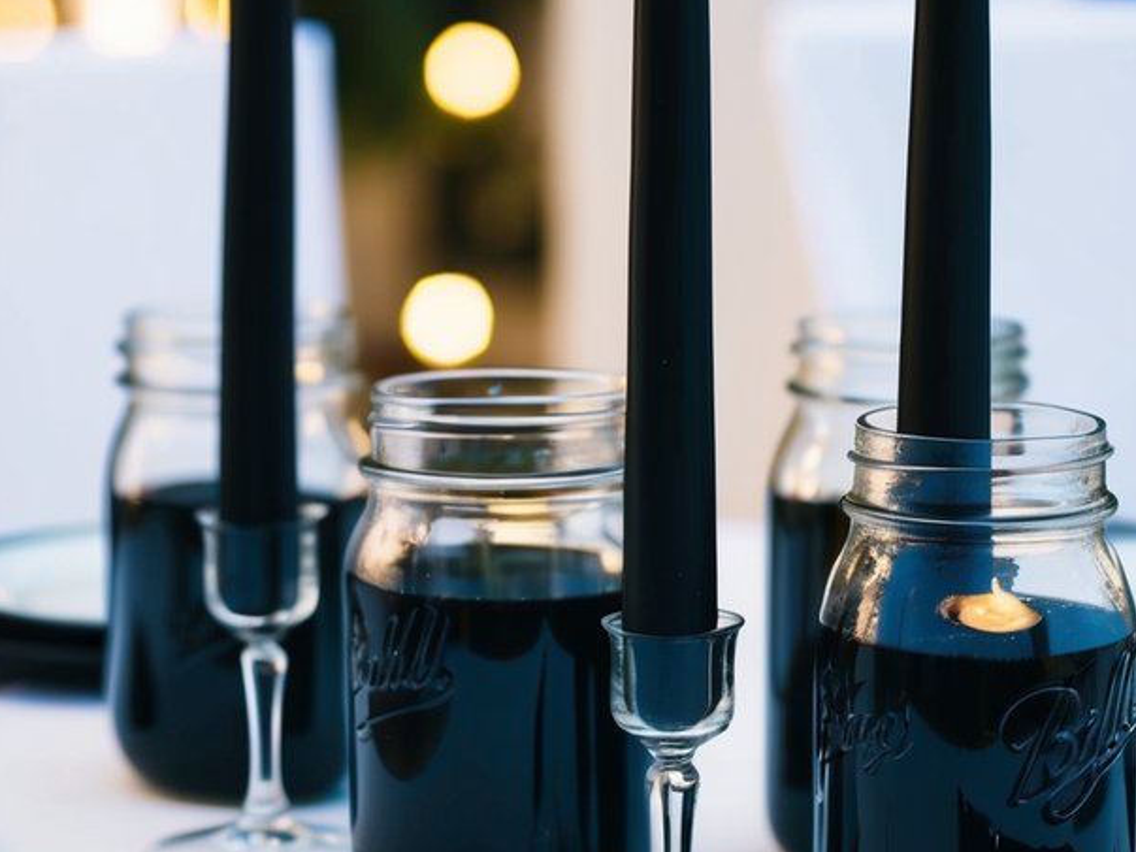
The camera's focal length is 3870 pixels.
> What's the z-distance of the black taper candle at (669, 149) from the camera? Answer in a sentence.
The estimated depth of the black taper candle at (669, 149) from the camera is 932 millimeters.
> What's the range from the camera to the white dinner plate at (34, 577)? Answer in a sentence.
Looking through the camera, the white dinner plate at (34, 577) is about 1399 millimeters away.
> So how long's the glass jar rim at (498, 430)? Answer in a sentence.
The overall length of the glass jar rim at (498, 430) works out to 68 millimeters.
